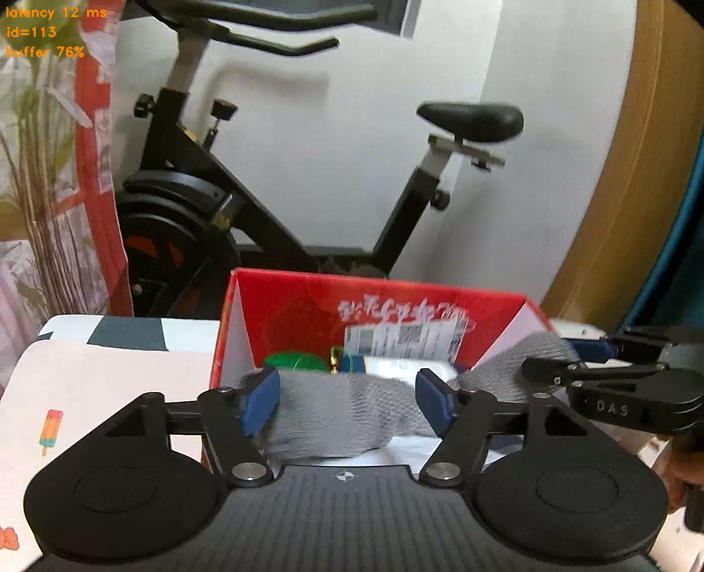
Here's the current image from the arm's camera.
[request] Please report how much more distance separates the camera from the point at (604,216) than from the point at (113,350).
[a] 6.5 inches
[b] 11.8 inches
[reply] a
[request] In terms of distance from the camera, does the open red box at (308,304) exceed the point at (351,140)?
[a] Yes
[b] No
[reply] b
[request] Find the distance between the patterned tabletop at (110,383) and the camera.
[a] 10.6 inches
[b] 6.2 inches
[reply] a
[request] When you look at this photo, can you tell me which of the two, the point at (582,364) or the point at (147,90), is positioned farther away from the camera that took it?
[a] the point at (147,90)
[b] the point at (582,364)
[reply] a
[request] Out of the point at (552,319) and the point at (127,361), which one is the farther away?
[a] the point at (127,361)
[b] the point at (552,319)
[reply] b
